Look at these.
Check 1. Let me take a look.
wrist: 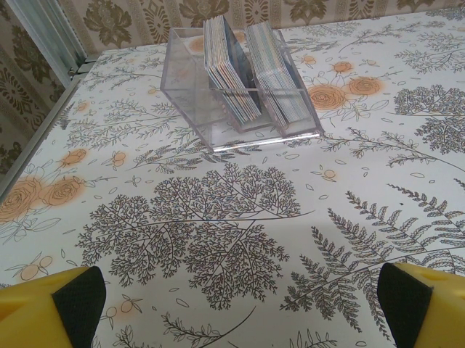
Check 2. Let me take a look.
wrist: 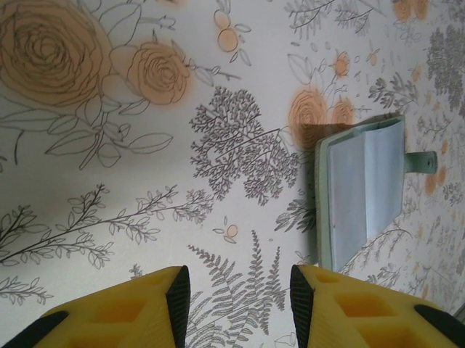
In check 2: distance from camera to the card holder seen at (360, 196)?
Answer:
222 millimetres
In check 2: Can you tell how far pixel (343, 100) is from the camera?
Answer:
214 millimetres
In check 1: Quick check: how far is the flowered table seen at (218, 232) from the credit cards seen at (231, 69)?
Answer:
112 millimetres
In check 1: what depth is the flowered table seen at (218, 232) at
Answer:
188 millimetres
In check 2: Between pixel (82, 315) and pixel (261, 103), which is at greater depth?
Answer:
pixel (261, 103)
